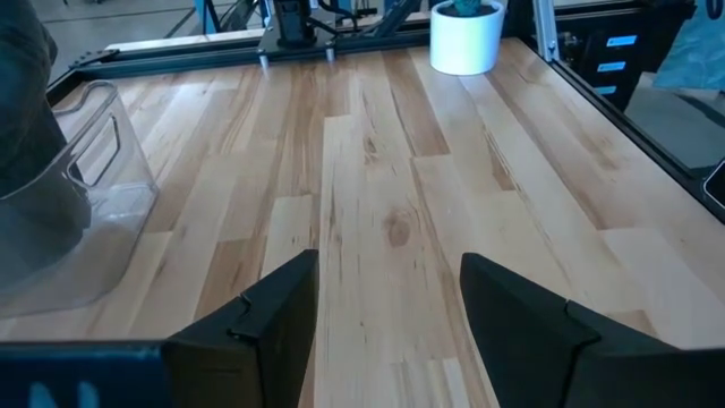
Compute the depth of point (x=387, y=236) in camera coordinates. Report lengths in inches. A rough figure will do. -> 12
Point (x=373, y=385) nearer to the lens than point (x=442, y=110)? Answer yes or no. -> yes
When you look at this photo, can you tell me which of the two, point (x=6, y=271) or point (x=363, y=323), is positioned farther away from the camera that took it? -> point (x=6, y=271)
